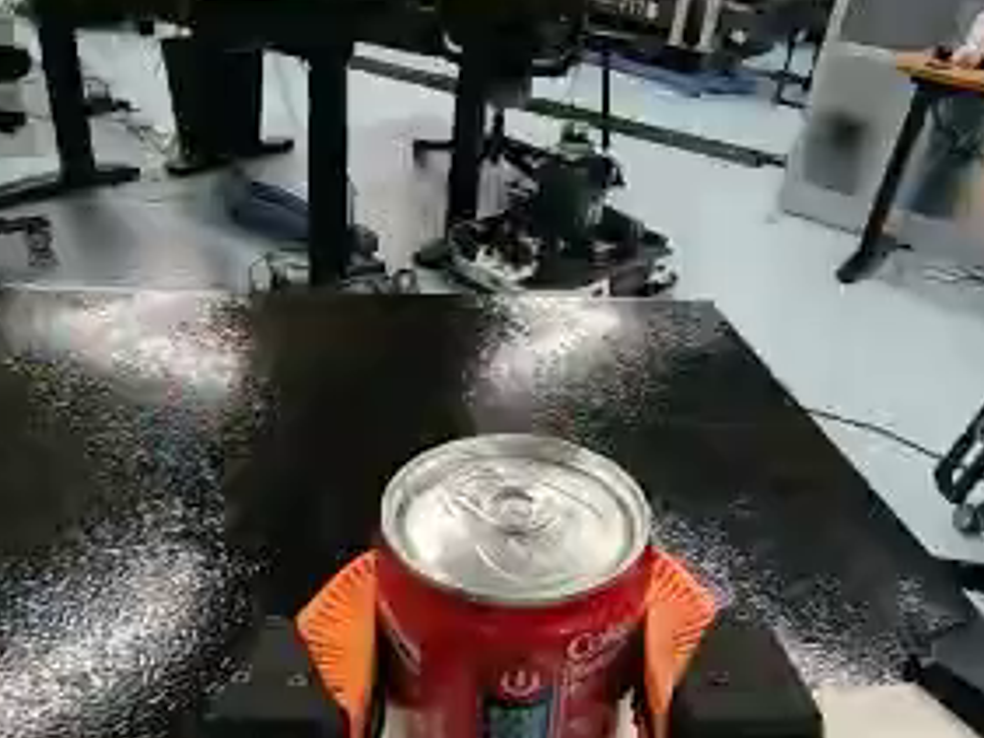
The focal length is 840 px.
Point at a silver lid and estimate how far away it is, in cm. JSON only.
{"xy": [502, 519], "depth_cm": 16.6}
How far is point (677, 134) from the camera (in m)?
4.360
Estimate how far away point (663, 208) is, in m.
3.414
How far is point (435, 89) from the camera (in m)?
4.542
